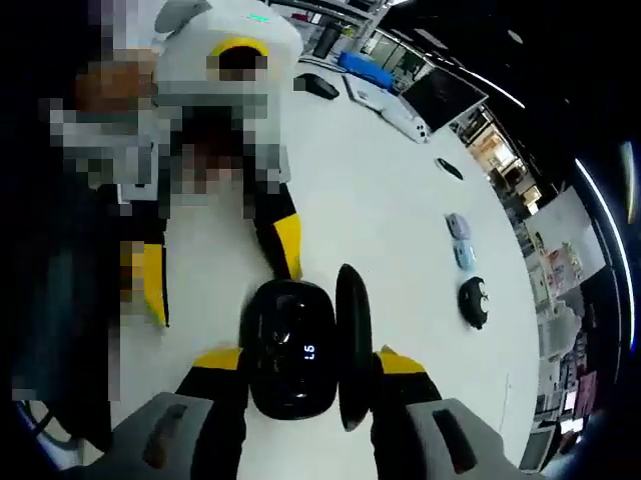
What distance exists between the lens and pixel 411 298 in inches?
7.75

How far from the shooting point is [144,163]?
7.6 cm

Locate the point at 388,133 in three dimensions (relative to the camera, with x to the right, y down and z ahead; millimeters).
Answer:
(160, -256, 381)

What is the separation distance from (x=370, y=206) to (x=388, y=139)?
23.4cm

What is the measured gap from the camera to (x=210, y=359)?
0.086 meters

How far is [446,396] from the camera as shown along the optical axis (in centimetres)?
16.1

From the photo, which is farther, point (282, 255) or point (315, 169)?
point (315, 169)

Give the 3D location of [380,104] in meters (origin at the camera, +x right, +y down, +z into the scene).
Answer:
(0.176, -0.392, 0.437)

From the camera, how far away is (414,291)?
20.3 cm

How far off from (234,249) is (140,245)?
0.074m

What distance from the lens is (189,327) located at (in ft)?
0.372

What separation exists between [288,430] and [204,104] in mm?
199

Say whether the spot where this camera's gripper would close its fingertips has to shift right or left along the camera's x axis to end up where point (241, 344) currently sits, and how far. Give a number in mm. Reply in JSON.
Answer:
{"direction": "left", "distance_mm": 57}

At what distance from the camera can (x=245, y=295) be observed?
138 millimetres

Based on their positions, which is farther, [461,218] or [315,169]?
[461,218]

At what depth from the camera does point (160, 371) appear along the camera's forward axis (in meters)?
0.092

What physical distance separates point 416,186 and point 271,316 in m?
0.312

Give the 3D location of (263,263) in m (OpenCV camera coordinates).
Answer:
(-0.036, 0.008, 0.154)

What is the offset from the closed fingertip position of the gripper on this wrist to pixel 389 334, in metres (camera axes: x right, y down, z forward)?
(0.056, 0.017, 0.041)

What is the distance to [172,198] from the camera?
0.475 ft

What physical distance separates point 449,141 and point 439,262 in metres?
0.854

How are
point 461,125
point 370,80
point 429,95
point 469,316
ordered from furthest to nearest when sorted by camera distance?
point 461,125 → point 370,80 → point 429,95 → point 469,316

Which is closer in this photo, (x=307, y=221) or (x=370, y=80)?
(x=307, y=221)

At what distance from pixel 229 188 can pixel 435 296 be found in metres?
0.245

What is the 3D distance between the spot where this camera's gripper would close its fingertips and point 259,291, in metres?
0.054

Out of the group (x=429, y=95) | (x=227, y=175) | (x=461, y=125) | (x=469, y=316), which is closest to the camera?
(x=227, y=175)

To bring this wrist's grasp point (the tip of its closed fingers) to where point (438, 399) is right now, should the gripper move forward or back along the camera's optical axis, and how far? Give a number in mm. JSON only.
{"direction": "back", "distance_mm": 74}
